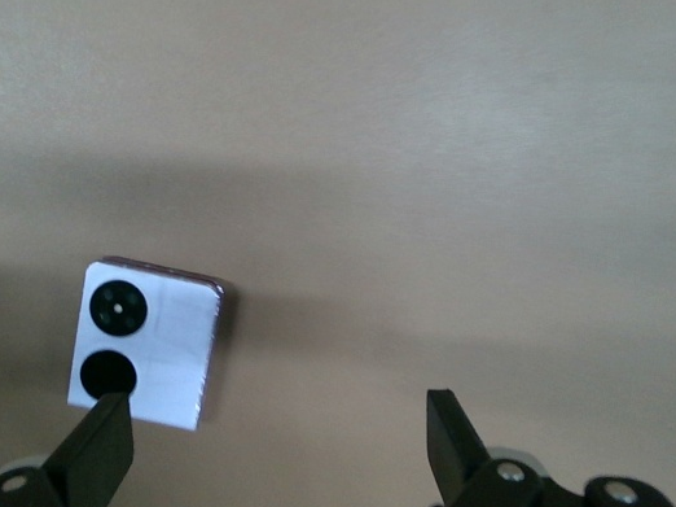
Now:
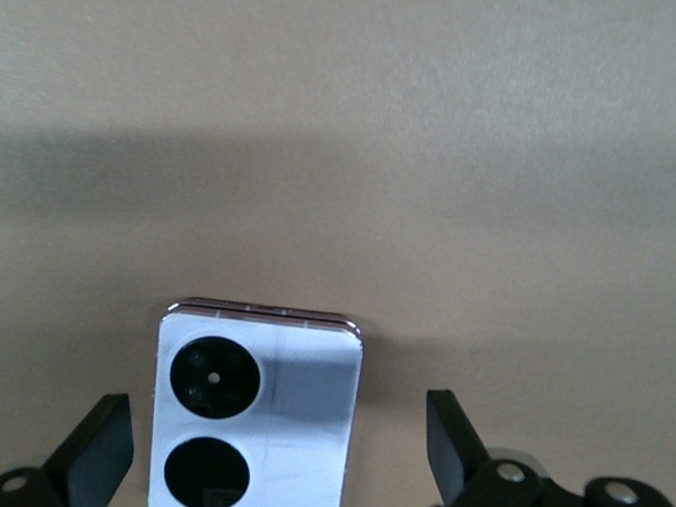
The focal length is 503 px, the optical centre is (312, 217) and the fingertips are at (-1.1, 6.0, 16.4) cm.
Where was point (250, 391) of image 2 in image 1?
[141, 319]
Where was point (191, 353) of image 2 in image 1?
[104, 290]
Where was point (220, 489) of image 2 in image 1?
[117, 388]
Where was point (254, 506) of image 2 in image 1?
[139, 403]
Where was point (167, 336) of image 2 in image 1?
[90, 278]
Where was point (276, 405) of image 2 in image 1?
[158, 331]
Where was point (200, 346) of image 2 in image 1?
[110, 286]
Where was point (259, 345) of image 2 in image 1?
[149, 289]
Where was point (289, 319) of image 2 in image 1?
[173, 275]
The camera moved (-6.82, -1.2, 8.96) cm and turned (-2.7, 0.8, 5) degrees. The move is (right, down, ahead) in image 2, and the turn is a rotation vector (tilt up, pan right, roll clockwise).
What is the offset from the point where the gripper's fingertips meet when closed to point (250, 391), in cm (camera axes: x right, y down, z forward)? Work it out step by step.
Match in image 1: (141, 319)
Lens distortion: small
With the camera's turn undone = (141, 319) rotated by (2.7, -0.8, -5) degrees = (143, 310)
Parallax in x = 143 − 250 = -107 px
Pixels from centre = 143 − 312 = -169 px
Depth = (focal length × move right − pixels from centre × move ahead) ÷ parallax = (503 × (-6.82) − (-169) × 8.96) ÷ (-107) = (-3430.46 − (-1514.24)) ÷ (-107) = -1916.22 ÷ (-107) = 17.9 cm
Right of the camera = (x − centre x) × depth ÷ focal length = (250 − 312) × 17.9 ÷ 503 = -2.2 cm
Down from the camera = (y − centre y) × depth ÷ focal length = (391 − 217) × 17.9 ÷ 503 = 6.2 cm
Offset = (right, down, depth) − fingertips = (-2.2, 6.2, 17.9) − (-1.1, 6.0, 16.4) = (-1.1, 0.2, 1.5) cm
Is that point where the fingertips would close? maybe
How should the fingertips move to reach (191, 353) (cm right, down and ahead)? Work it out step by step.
Match in image 1: (104, 290)
Lens distortion: small
With the camera's turn undone = (104, 290) rotated by (2.7, -0.8, -5) degrees = (103, 284)
Parallax in x = 103 − 191 = -88 px
Pixels from centre = 103 − 312 = -209 px
Depth = (focal length × move right − pixels from centre × move ahead) ÷ parallax = (503 × (-6.82) − (-209) × 8.96) ÷ (-88) = (-3430.46 − (-1872.64)) ÷ (-88) = -1557.82 ÷ (-88) = 17.7 cm
Right of the camera = (x − centre x) × depth ÷ focal length = (191 − 312) × 17.7 ÷ 503 = -4.3 cm
Down from the camera = (y − centre y) × depth ÷ focal length = (353 − 217) × 17.7 ÷ 503 = 4.8 cm
Offset = (right, down, depth) − fingertips = (-4.3, 4.8, 17.7) − (-1.1, 6.0, 16.4) = (-3.2, -1.2, 1.3) cm
Is that point where the fingertips would close? maybe
